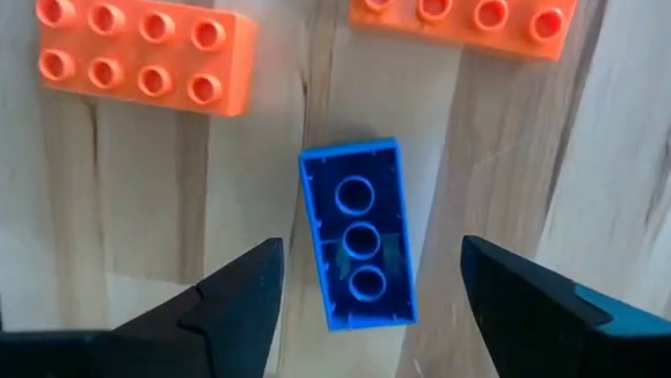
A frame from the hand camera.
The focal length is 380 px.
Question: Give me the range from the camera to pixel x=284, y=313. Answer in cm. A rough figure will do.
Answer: approximately 16 cm

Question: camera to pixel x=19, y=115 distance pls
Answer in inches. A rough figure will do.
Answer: approximately 6 in

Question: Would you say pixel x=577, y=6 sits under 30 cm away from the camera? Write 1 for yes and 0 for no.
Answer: 1

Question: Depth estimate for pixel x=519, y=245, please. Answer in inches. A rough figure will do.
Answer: approximately 6 in

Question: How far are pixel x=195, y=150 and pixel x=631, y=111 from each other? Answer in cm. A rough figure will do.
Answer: approximately 16 cm

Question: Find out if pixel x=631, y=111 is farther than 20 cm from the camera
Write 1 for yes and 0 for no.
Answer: 0

